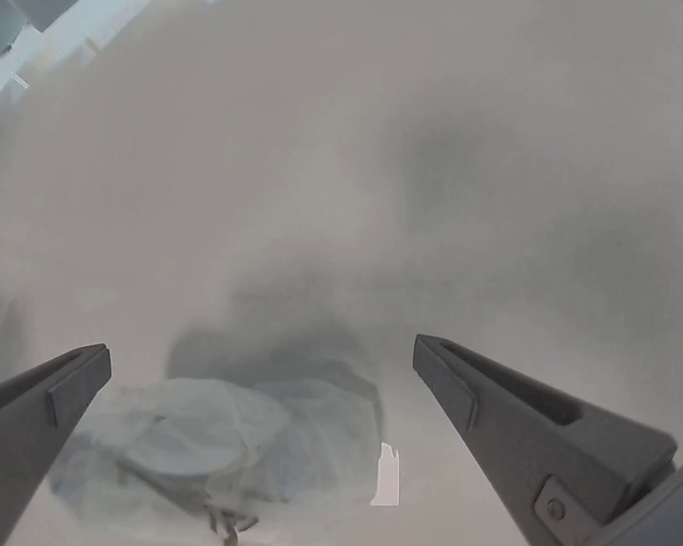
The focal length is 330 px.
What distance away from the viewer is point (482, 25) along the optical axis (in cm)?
15.9

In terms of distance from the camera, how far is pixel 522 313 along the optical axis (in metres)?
0.138

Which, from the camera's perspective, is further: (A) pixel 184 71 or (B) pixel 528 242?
(A) pixel 184 71

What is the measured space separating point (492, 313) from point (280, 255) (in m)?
0.098

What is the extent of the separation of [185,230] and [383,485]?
0.518ft

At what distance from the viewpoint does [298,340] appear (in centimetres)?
15.0

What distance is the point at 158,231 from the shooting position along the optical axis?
0.565 feet

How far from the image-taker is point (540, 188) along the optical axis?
143 millimetres

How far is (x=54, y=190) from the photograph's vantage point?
20.0cm

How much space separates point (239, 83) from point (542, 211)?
0.615 feet

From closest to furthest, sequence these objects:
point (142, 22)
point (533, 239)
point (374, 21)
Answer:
1. point (533, 239)
2. point (374, 21)
3. point (142, 22)

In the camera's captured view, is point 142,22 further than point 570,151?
Yes

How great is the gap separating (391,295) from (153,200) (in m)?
0.148

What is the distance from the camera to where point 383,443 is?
13.6 centimetres

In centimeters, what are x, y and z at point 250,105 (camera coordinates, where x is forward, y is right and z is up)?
(17.6, -5.3, 10.0)

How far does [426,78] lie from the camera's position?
6.29 inches

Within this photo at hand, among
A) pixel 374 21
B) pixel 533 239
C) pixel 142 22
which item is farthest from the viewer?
pixel 142 22

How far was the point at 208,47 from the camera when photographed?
19.4cm

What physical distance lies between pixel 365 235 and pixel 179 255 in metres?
0.100

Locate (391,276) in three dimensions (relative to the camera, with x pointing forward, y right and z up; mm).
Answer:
(149, 22, -2)

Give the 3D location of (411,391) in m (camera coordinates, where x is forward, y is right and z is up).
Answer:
(0.141, 0.030, -0.049)

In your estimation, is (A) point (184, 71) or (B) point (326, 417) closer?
(B) point (326, 417)

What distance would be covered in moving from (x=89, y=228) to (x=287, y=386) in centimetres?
16.9
